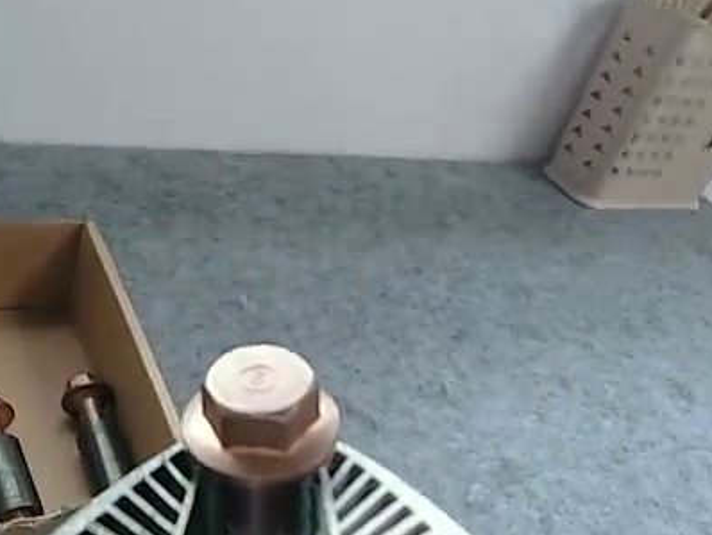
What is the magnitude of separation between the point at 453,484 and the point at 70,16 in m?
0.322

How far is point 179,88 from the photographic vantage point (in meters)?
0.505

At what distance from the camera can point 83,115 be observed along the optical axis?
48.7 cm

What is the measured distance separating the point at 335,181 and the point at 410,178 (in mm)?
71

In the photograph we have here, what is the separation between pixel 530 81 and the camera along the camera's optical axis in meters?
0.639

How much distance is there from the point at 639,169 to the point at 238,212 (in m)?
0.336

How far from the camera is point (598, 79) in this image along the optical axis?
64.6 centimetres

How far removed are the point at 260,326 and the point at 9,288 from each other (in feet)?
0.402

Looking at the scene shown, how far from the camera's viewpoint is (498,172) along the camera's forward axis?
0.674 m

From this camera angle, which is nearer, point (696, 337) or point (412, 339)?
point (412, 339)

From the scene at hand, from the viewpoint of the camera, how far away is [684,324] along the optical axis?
21.96 inches

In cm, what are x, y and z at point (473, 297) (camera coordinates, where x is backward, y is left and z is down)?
(-49.9, -7.1, 1.9)

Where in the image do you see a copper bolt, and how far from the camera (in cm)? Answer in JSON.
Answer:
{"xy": [260, 405], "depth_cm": 10.6}

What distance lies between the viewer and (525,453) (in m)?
0.395

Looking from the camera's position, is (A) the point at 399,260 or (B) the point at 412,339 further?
(A) the point at 399,260

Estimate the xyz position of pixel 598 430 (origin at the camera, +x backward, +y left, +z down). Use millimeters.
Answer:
(-429, -126, 85)

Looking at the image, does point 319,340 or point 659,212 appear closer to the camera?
point 319,340

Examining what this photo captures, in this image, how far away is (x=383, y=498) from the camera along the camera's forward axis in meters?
0.106
